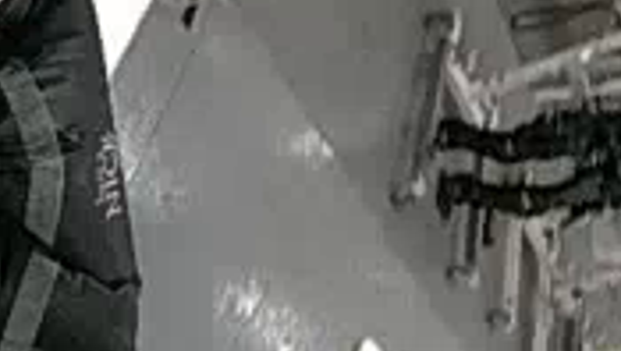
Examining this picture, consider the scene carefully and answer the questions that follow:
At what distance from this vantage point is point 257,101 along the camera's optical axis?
7.427ft

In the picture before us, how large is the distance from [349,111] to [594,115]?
36.04 inches

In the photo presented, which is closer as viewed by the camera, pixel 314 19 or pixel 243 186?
pixel 243 186

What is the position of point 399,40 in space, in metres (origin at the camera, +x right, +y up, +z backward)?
(0.368, 0.577, -3.300)

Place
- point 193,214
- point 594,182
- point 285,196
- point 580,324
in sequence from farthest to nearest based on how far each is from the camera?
point 580,324 > point 594,182 > point 285,196 > point 193,214

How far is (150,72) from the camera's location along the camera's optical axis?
1852 mm

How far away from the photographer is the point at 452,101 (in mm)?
3566

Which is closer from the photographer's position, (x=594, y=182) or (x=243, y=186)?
(x=243, y=186)

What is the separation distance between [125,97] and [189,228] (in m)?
0.377

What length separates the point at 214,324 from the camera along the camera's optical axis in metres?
1.977

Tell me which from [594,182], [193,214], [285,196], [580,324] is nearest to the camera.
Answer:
[193,214]

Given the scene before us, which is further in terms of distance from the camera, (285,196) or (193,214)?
(285,196)

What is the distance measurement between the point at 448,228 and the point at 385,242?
69.1cm

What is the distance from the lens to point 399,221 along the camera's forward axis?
3.076 m

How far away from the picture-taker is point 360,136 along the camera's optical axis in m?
2.857

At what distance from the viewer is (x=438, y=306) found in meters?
3.324

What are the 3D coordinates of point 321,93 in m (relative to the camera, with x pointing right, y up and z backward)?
(0.029, 0.278, -2.612)

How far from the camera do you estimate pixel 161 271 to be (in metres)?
1.814

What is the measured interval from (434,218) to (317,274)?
108.6 cm

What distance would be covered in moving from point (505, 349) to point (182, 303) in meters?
2.589

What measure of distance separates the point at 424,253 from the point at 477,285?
0.632 metres

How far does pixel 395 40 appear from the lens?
327.3cm

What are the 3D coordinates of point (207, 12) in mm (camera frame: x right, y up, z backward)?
(-287, 451, -2091)
